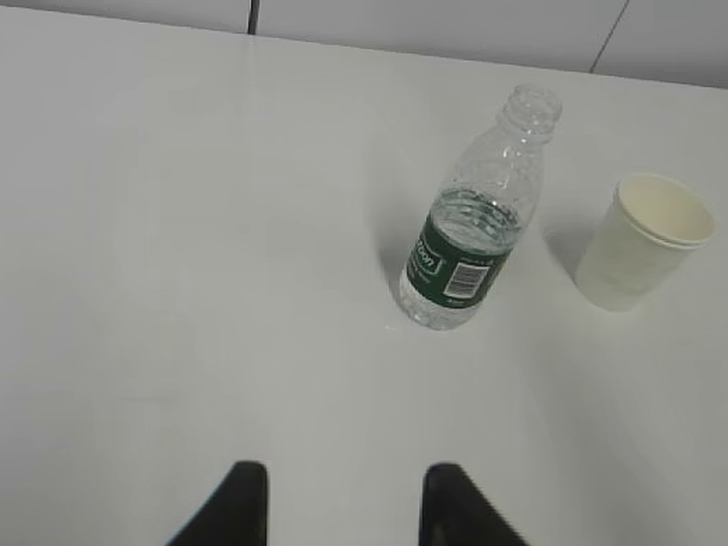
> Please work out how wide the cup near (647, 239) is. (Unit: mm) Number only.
61
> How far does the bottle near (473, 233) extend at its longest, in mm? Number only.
167
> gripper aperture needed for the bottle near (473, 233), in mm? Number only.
57
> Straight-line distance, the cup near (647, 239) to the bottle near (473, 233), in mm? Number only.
137
